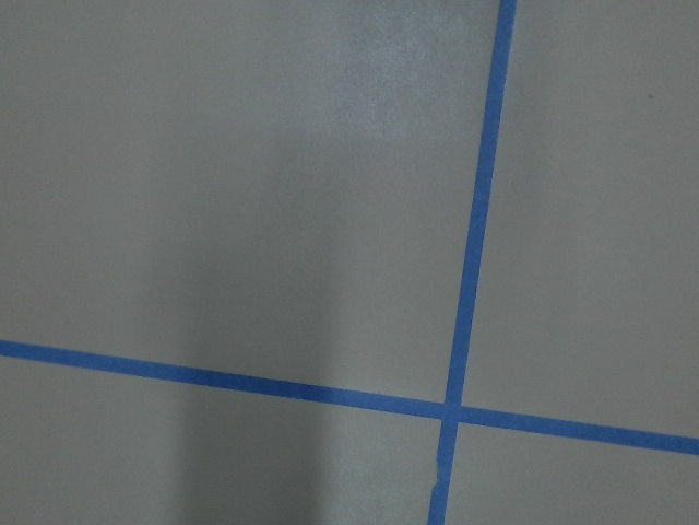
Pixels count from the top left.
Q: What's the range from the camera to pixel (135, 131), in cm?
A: 31.5
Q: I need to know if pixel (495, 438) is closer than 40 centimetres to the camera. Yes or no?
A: yes
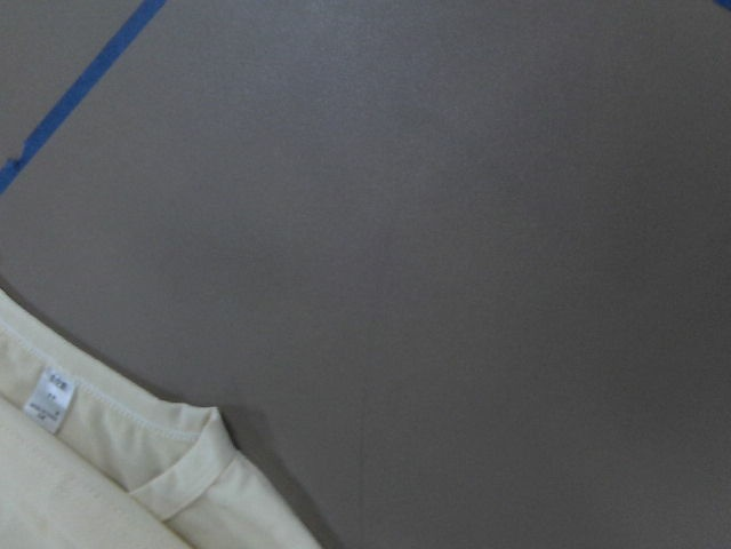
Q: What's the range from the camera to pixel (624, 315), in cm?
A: 20.5
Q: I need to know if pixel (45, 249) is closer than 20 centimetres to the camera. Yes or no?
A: no
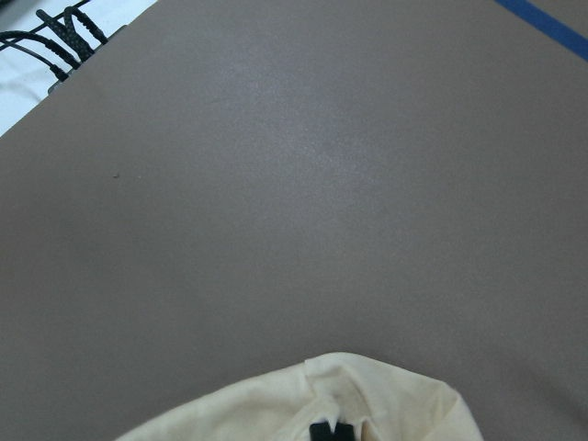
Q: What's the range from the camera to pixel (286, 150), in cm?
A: 22.4
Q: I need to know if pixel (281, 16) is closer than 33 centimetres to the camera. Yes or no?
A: yes
